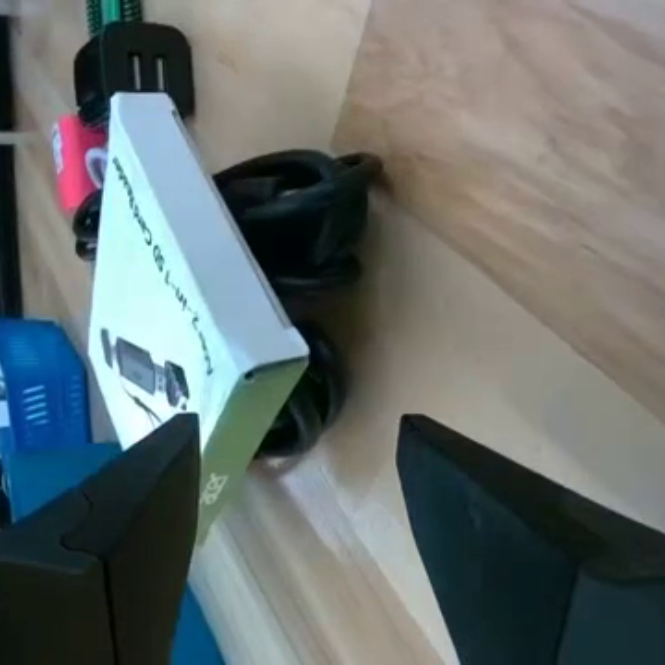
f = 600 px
In this photo, is the pink charger seen at 80,141 on the left or the right side of the gripper?
1. right
2. left
2.
When the package seen at 198,350 is moved over to the pink charger seen at 80,141, does it end up farther from the camera or closer to it?
1. closer
2. farther
2.
Left or right: which way does the package seen at 198,350 travel to reach the pink charger seen at 80,141 in this shot?
1. right
2. left
2.
When the pink charger seen at 80,141 is moved to the package seen at 198,350, is the motion up or down in the image?
1. up
2. down
2.
